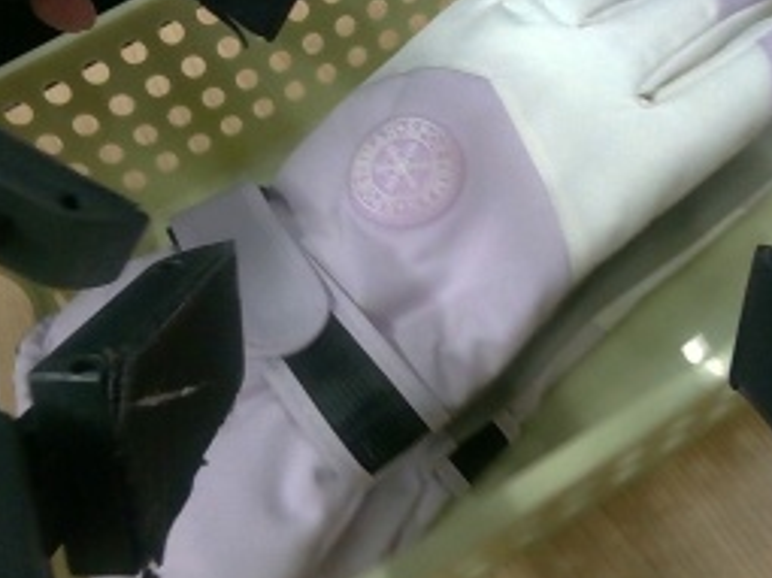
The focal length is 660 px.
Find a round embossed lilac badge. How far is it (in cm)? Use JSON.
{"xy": [407, 158], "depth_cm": 16.3}
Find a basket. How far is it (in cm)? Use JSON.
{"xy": [171, 110], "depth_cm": 25.3}
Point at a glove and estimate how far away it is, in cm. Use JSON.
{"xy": [603, 71], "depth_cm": 16.3}
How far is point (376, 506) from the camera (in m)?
0.153
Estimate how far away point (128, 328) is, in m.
0.068
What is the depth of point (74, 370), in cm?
6.1
